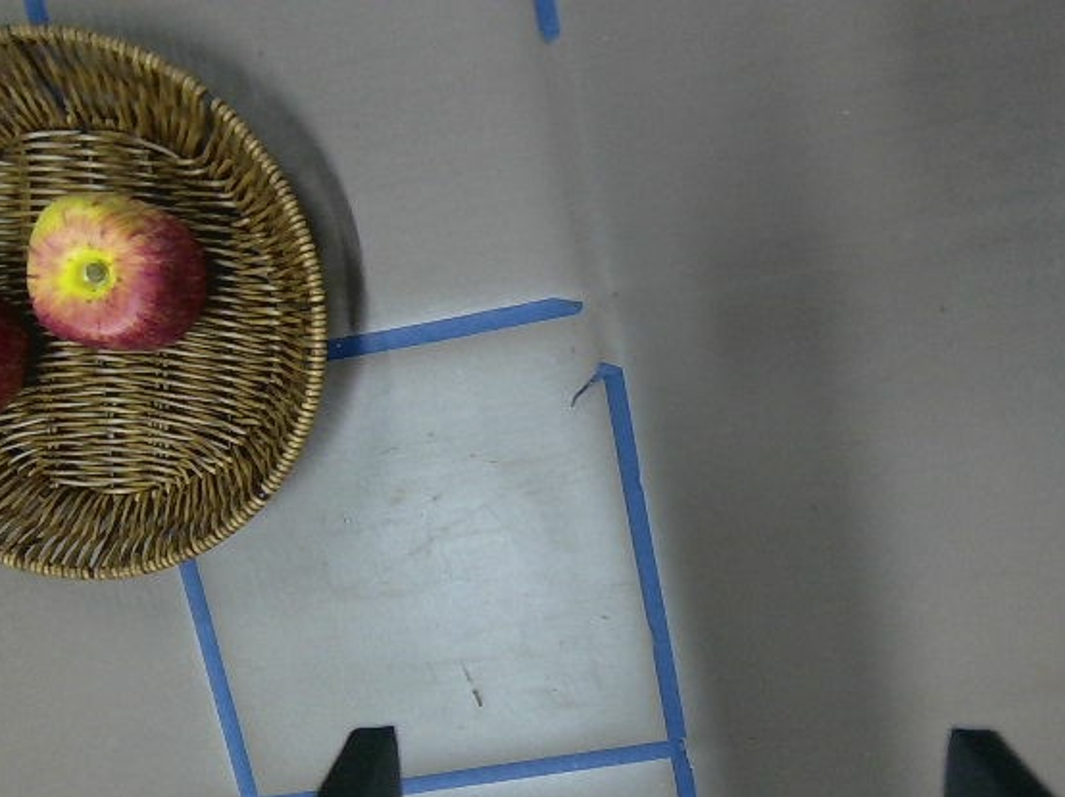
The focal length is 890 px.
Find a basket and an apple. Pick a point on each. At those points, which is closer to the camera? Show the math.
Basket: at (127, 459), depth: about 44.3 cm
Apple: at (116, 264), depth: about 37.1 cm
Comparison: 37.1 < 44.3
Closer to the camera: apple
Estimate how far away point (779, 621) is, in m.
0.449
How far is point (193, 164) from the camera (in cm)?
41.2
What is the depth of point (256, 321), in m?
0.426
